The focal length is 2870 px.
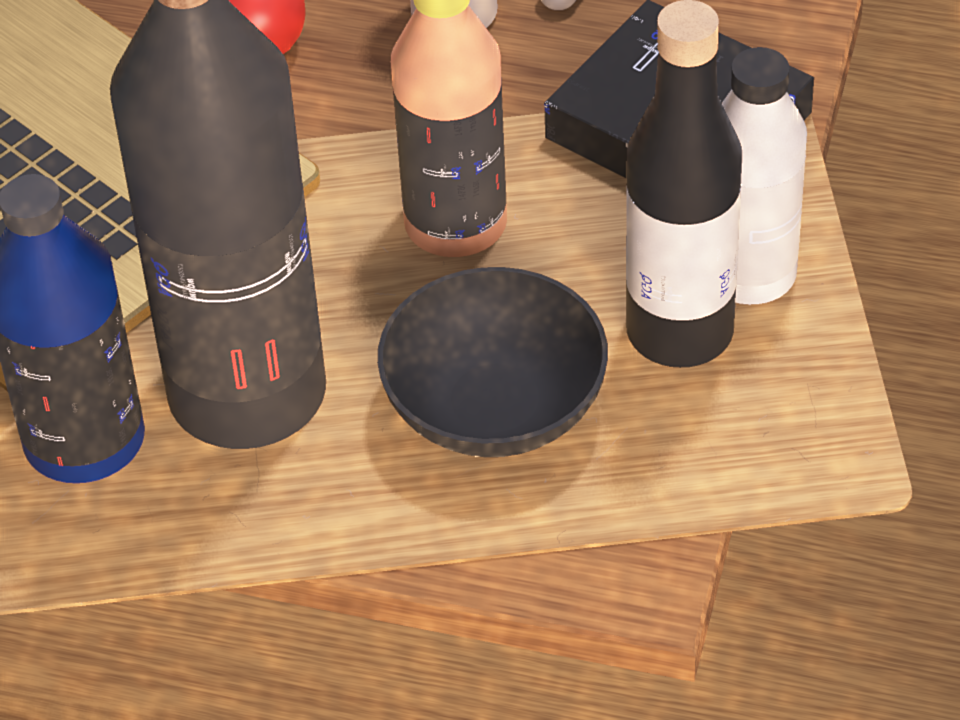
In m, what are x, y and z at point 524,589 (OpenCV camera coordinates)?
(0.023, 0.119, 1.487)

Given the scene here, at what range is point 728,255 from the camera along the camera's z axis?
1522mm

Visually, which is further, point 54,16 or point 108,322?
point 54,16

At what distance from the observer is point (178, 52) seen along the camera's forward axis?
1355mm

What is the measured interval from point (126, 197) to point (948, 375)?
1129mm

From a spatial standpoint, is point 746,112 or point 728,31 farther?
point 728,31

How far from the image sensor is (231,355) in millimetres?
1490

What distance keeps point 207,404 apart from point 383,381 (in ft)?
0.310

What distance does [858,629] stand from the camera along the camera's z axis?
2.416 m

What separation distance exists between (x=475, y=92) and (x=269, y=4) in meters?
0.216

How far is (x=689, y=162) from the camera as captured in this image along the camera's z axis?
4.793 feet

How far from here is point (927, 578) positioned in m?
2.447

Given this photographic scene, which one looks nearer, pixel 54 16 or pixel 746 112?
pixel 746 112

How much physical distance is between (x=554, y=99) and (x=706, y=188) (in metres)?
0.222

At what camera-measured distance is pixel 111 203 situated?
1.653 metres

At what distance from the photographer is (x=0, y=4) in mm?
1767

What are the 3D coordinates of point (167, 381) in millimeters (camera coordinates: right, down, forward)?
(-168, 12, 1541)

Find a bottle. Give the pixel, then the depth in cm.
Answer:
[683,201], 147.4 cm
